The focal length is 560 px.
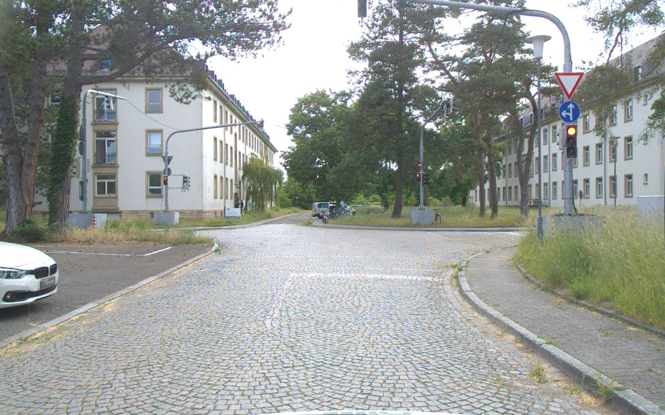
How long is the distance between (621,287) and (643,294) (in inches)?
26.9

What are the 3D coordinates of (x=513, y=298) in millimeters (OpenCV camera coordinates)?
(2814, 1437, 8958)

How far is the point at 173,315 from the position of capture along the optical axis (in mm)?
8050

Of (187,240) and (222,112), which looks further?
(222,112)

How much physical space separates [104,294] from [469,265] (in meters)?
8.27

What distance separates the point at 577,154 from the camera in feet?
214

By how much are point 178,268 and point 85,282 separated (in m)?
3.20

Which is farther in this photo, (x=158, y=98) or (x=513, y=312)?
(x=158, y=98)

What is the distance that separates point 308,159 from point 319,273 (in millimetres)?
47733

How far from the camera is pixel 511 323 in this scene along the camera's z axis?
708 centimetres

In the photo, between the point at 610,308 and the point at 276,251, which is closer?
the point at 610,308

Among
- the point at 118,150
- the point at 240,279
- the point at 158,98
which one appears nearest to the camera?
the point at 240,279

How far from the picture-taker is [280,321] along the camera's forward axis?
7504mm

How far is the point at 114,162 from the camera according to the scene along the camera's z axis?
48.5 meters

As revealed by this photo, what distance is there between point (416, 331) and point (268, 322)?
1.94m

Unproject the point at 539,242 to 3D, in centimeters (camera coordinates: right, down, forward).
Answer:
(480, 87, 1335)

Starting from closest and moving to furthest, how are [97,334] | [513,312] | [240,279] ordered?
[97,334]
[513,312]
[240,279]

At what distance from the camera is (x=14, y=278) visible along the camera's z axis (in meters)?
7.77

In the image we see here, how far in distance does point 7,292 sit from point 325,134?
48.3 m

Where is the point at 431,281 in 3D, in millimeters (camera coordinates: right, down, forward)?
(1953, 1543, 11692)

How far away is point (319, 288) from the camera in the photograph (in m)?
10.3

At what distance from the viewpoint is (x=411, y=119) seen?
44029mm

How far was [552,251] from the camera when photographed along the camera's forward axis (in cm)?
1170
